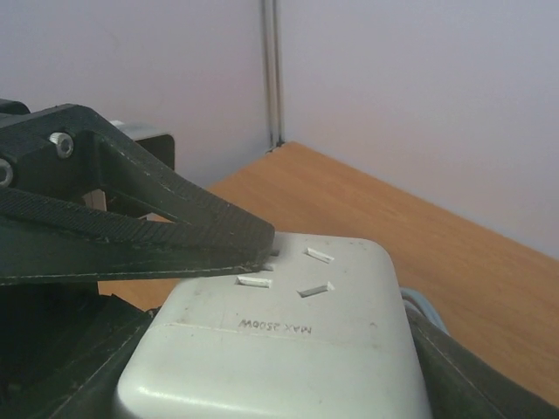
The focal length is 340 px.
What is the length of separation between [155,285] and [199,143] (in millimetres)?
305

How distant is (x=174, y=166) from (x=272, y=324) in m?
0.131

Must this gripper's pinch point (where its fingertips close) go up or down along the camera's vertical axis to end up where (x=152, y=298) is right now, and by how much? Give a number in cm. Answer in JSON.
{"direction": "down", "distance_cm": 9.4}

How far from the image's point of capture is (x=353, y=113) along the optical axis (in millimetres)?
638

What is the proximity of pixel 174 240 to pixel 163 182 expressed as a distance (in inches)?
1.01

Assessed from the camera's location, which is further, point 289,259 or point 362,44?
point 362,44

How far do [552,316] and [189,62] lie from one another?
65.5 cm

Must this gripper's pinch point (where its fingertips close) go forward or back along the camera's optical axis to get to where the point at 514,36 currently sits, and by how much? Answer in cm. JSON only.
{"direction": "forward", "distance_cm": 31.3}

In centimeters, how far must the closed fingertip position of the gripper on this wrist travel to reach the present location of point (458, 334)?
40.9

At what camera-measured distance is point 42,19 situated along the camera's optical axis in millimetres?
428

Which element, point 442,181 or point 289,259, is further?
point 442,181

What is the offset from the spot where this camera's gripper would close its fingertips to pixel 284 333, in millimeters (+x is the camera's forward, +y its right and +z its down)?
(-29, 1, -9)

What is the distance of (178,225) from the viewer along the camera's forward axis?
0.273 feet

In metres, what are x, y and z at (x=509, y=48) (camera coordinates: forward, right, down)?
(0.418, 0.286, -0.195)

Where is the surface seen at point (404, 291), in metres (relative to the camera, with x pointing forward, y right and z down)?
(0.447, 0.167, 0.110)

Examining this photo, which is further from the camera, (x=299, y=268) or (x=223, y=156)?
(x=223, y=156)

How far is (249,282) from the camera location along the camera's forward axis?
8.2 centimetres

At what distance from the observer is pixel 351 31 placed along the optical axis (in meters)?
0.559

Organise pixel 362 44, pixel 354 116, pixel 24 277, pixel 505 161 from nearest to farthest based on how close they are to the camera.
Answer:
pixel 24 277
pixel 505 161
pixel 362 44
pixel 354 116

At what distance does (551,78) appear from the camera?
0.404 m

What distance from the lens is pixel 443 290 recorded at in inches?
18.33

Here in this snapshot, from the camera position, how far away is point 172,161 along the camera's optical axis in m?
0.178

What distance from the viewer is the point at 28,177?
0.085 m

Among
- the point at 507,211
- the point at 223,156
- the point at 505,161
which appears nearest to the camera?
the point at 505,161

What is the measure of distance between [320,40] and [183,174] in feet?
1.183

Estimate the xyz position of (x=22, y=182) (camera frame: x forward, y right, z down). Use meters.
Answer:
(0.083, -0.062, -0.006)

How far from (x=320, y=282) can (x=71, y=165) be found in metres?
0.077
